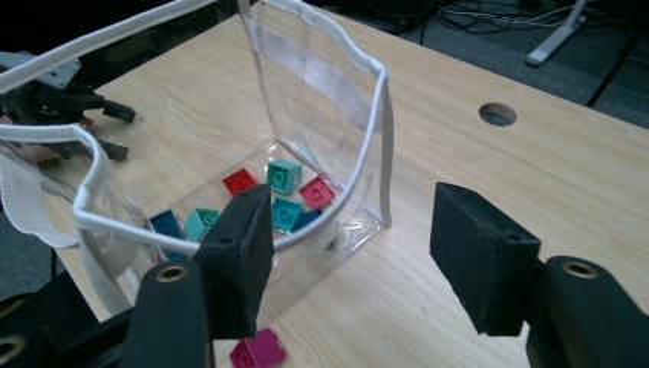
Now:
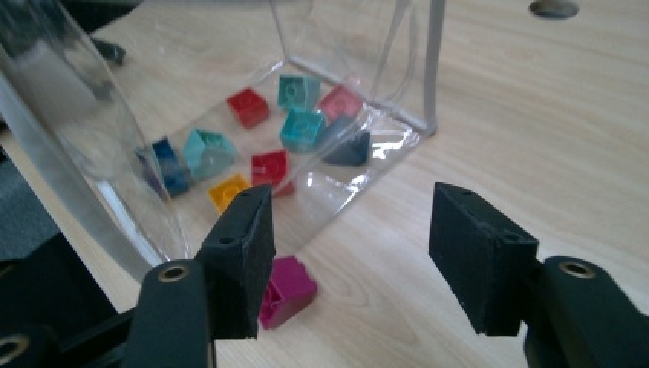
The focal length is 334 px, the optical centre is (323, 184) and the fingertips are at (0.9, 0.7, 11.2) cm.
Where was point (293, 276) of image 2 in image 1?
[266, 347]
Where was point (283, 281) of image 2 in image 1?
[258, 351]
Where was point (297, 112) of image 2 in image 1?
[281, 200]
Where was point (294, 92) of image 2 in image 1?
[281, 178]
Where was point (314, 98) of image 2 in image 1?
[296, 184]
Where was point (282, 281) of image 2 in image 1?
[257, 351]
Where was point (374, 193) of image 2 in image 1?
[336, 275]
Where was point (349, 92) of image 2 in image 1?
[324, 182]
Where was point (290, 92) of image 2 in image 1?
[277, 178]
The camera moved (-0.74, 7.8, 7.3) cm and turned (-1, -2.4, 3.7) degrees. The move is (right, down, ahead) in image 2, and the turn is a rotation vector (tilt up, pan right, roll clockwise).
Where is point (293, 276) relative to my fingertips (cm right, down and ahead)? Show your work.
In image 1: (266, 347)
Lens distortion: small
Corrected for the turn = (266, 347) rotated by (1, 2.4, -3.7) degrees = (291, 342)
Shift in y = 342 - 276 = 66 px
Pixels from centre = 342 - 184 = 158 px
Depth = (focal length * move down - pixels from centre * move ahead) / shift = (334 * 7.8 - 158 * 7.3) / 66 = (2605.2 - 1153.4) / 66 = 1451.8 / 66 = 22.0 cm
Right of the camera = (x - centre x) * depth / focal length = (293 - 323) * 22.0 / 334 = -2.0 cm
Down from the camera = (y - centre y) * depth / focal length = (276 - 184) * 22.0 / 334 = 6.1 cm
Offset = (right, down, depth) - fingertips = (-2.0, 6.1, 22.0) - (0.9, 0.7, 11.2) = (-2.9, 5.4, 10.8) cm
If I closed now, would that point be between the fingertips? no
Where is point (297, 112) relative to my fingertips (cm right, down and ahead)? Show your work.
In image 1: (281, 200)
Lens distortion: small
Corrected for the turn = (281, 200) rotated by (1, 2.4, -3.7) degrees = (296, 196)
Shift in y = 196 - 112 = 84 px
Pixels from centre = 196 - 184 = 12 px
Depth = (focal length * move down - pixels from centre * move ahead) / shift = (334 * 7.8 - 12 * 7.3) / 84 = (2605.2 - 87.6) / 84 = 2517.6 / 84 = 30.0 cm
Right of the camera = (x - centre x) * depth / focal length = (297 - 323) * 30.0 / 334 = -2.3 cm
Down from the camera = (y - centre y) * depth / focal length = (112 - 184) * 30.0 / 334 = -6.5 cm
Offset = (right, down, depth) - fingertips = (-2.3, -6.5, 30.0) - (0.9, 0.7, 11.2) = (-3.2, -7.2, 18.8) cm
If I closed now, would that point be between the fingertips? no
